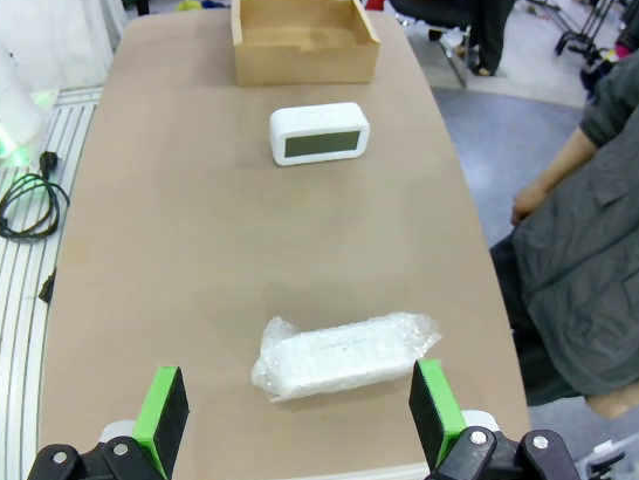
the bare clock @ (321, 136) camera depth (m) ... 0.572
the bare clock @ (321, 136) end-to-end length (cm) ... 14.0
